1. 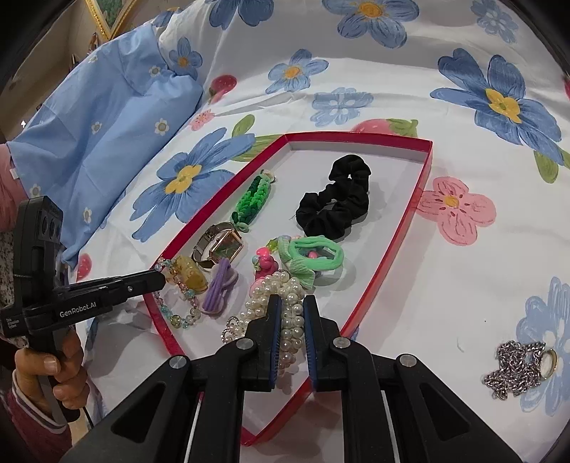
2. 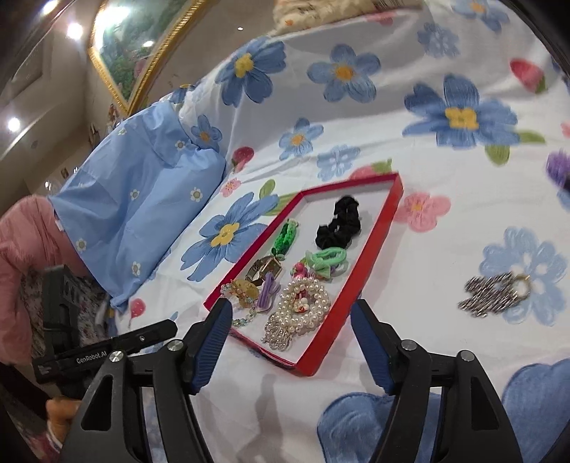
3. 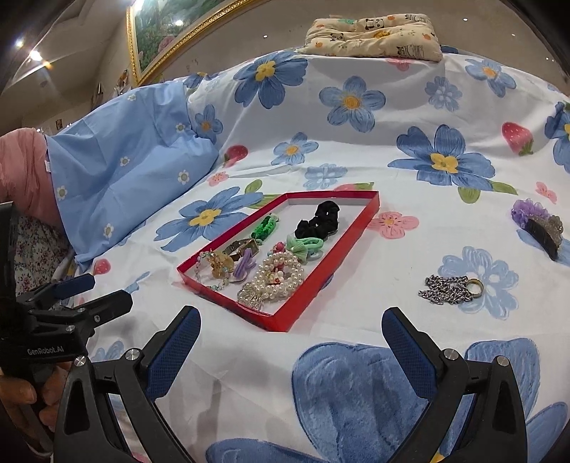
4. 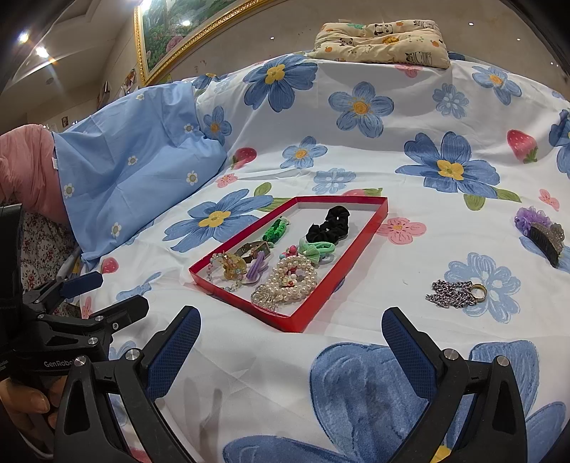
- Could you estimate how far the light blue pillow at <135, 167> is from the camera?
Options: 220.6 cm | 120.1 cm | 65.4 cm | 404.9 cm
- 65.4 cm
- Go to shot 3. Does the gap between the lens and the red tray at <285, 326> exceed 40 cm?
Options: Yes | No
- No
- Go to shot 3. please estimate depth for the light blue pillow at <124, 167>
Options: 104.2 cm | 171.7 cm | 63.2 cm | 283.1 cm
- 63.2 cm
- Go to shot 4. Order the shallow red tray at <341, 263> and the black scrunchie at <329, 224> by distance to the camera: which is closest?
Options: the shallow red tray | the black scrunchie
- the shallow red tray
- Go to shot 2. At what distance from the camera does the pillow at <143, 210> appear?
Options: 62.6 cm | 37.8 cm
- 62.6 cm
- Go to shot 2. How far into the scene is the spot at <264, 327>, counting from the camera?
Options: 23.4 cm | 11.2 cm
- 23.4 cm
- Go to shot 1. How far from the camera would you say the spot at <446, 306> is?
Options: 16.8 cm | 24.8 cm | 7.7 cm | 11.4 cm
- 11.4 cm
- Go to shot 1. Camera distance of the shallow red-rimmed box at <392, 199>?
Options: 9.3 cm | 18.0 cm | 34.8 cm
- 18.0 cm
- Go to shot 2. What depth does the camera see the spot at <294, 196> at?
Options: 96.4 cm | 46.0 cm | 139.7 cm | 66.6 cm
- 46.0 cm
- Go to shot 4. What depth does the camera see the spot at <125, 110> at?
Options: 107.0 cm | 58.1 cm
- 58.1 cm
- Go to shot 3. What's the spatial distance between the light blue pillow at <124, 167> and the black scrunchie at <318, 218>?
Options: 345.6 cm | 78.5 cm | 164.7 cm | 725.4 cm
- 78.5 cm
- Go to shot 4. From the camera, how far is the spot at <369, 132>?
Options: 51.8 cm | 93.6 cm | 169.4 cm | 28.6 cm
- 51.8 cm
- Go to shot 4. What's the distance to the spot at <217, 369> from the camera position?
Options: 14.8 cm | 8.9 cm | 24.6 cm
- 14.8 cm
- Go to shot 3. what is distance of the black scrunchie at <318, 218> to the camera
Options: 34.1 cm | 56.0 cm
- 34.1 cm
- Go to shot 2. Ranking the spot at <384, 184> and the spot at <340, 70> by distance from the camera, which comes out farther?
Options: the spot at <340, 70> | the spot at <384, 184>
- the spot at <340, 70>
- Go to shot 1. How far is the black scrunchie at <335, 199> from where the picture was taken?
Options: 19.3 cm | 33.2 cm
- 19.3 cm
